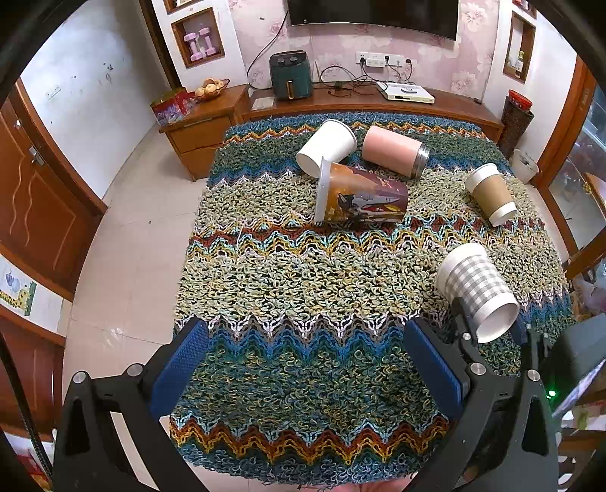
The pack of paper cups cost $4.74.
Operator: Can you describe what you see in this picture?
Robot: Several cups lie on a table covered with a colourful wavy-patterned cloth in a living room, with two black gripper arms reaching in from the bottom.
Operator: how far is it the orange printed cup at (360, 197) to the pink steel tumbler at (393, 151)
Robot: around 0.128 m
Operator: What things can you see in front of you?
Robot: I can see cups, a pink tumbler, a patterned cloth, a wooden cabinet, a TV, a dark green appliance, pink dumbbells and doors.
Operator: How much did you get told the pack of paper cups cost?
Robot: $4.74
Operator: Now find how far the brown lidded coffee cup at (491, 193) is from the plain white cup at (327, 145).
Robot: around 0.264 m
